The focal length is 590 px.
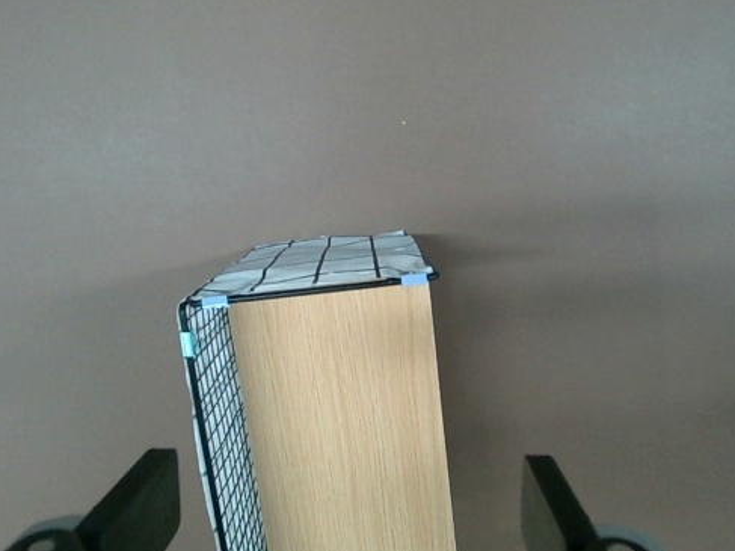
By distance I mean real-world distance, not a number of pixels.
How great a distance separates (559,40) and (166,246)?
0.41 meters

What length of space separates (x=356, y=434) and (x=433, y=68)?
33.4cm

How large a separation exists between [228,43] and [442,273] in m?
0.29

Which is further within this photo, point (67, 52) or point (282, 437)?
point (67, 52)

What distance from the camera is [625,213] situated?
555 mm

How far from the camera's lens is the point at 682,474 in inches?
23.64

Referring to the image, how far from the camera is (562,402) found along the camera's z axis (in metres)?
0.59

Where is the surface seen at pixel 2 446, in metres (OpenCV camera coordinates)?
(-0.362, 0.169, 0.593)

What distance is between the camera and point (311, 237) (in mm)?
565

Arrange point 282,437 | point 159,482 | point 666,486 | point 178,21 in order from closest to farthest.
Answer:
1. point 159,482
2. point 282,437
3. point 178,21
4. point 666,486

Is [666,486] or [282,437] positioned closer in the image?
[282,437]

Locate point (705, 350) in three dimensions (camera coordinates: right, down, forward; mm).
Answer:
(342, 76, 578)

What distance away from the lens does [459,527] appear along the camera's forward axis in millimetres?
604

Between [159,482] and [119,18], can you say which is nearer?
[159,482]

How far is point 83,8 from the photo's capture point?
0.53 meters

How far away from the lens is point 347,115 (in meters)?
0.54

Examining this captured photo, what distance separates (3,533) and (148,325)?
28.3 centimetres

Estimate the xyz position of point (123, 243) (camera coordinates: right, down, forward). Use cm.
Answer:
(-23.2, -3.0, 56.2)

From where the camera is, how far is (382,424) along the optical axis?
0.41 m

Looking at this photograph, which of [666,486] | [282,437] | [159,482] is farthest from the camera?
[666,486]

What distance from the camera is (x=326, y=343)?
1.306ft

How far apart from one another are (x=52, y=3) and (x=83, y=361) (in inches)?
13.09

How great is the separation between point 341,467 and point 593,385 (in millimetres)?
298
